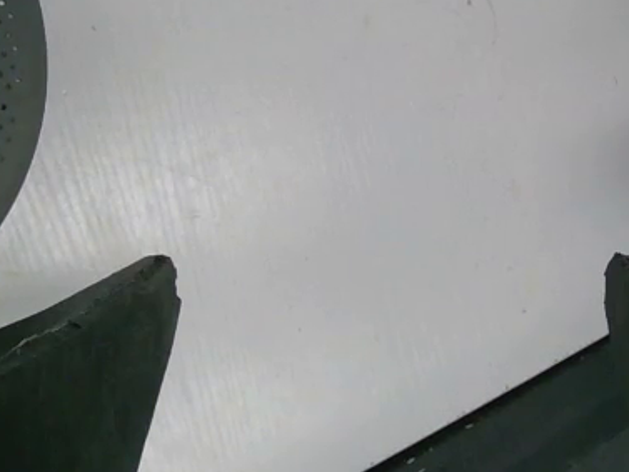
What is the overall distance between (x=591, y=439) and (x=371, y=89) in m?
0.277

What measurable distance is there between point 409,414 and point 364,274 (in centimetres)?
8.1

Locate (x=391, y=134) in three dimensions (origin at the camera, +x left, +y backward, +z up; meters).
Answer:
(-0.042, -0.386, 0.055)

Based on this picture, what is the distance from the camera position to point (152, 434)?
326 mm

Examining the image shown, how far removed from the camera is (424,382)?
0.398m

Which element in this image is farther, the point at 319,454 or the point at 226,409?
the point at 319,454

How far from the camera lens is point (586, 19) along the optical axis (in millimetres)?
467

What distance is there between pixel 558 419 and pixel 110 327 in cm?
39.6

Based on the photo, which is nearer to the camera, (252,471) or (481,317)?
(252,471)

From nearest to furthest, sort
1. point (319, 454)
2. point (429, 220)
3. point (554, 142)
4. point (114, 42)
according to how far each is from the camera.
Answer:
point (114, 42), point (319, 454), point (429, 220), point (554, 142)

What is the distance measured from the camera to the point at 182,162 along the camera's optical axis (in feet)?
1.082

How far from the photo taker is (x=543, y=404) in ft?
1.466

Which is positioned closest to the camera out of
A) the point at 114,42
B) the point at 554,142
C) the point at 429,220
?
the point at 114,42

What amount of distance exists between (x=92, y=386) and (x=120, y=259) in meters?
0.209

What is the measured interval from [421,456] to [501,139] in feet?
0.617

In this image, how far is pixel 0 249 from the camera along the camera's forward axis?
0.296 meters

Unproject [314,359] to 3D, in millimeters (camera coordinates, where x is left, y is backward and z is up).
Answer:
(-1, -364, -60)

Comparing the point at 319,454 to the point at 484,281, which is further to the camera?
the point at 484,281

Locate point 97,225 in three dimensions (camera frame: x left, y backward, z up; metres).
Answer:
(0.088, -0.313, 0.005)

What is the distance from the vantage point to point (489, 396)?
0.422 m

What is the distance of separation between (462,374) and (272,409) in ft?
0.390

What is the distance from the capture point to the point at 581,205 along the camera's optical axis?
1.522 ft

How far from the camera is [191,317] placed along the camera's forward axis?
333 millimetres
